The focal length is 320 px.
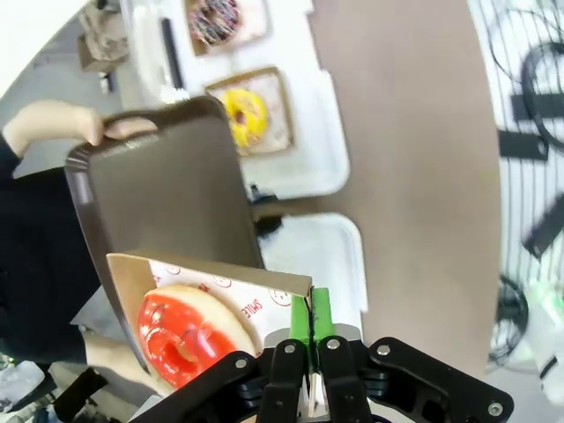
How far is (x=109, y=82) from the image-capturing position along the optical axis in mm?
1723

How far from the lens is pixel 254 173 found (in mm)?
533

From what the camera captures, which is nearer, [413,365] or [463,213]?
[413,365]

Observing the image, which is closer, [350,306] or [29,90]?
[350,306]

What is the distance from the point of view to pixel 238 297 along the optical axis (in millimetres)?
169

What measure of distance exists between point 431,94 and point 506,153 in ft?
0.80

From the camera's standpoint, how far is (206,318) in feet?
0.54

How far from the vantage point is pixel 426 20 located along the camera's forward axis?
37.8 centimetres

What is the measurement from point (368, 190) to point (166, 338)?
1.314ft

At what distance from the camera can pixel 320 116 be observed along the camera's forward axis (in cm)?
47.1

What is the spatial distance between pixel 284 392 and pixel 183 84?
34.6cm

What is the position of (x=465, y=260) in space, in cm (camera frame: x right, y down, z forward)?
(31.1, 7.5, 47.4)

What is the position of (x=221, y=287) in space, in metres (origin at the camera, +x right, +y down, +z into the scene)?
(-0.033, 0.040, 0.172)

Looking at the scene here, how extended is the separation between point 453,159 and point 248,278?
1.334ft

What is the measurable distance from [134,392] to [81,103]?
3051 millimetres

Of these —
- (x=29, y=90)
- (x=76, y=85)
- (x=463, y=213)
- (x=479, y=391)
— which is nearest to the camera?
(x=479, y=391)

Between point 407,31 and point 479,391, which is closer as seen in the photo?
point 479,391

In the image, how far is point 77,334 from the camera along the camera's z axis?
57.6cm

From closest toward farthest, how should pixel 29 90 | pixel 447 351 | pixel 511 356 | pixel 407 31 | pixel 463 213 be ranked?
1. pixel 407 31
2. pixel 463 213
3. pixel 447 351
4. pixel 511 356
5. pixel 29 90

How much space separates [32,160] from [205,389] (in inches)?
128.48

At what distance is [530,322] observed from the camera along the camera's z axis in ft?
1.80

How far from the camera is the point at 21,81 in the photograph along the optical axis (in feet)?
6.86

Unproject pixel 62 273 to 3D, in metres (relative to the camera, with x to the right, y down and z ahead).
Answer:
(-0.460, 0.121, 0.555)
